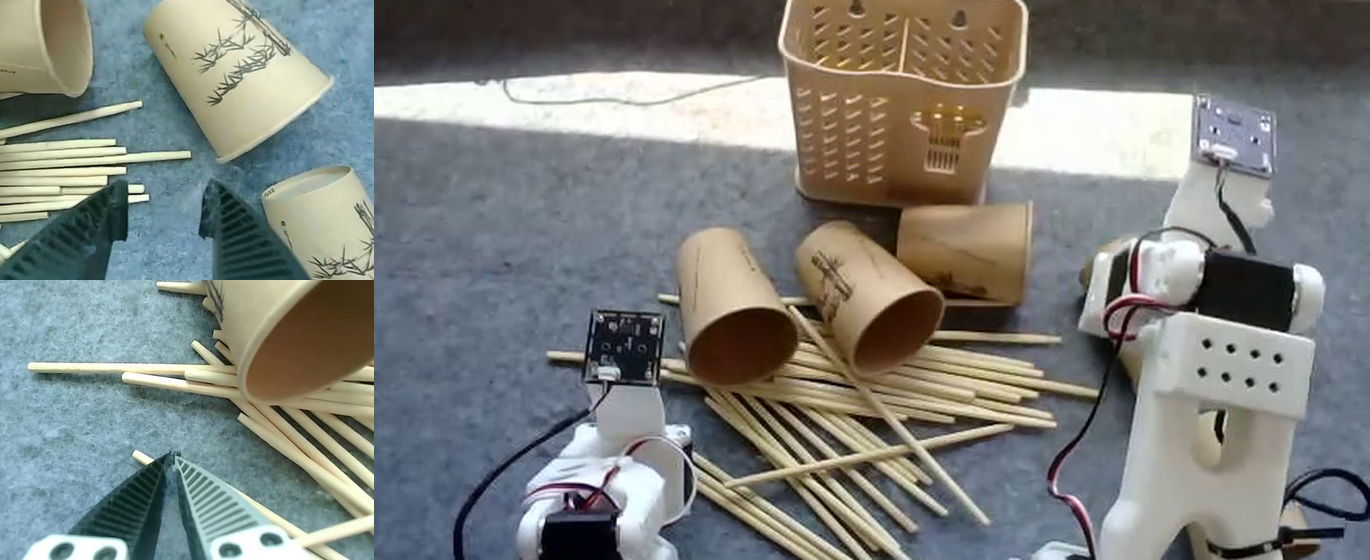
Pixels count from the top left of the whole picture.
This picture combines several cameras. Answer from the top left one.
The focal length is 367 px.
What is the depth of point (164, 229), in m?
0.248
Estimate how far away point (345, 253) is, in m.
0.184
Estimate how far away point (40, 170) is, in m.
0.243
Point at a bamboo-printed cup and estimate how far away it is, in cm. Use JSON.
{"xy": [241, 64], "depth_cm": 17.6}
